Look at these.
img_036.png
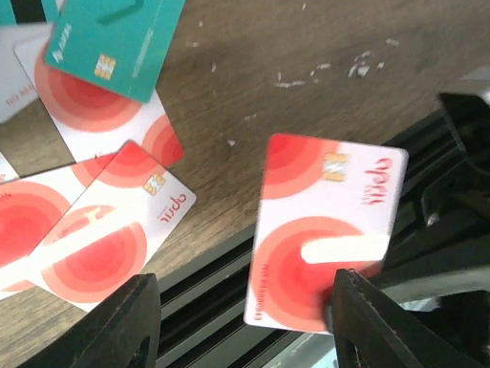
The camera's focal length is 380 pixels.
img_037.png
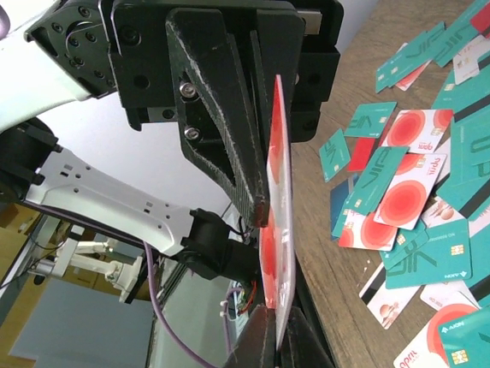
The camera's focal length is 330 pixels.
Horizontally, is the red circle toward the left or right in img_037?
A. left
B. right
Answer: B. right
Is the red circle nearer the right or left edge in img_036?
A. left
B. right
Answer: A. left
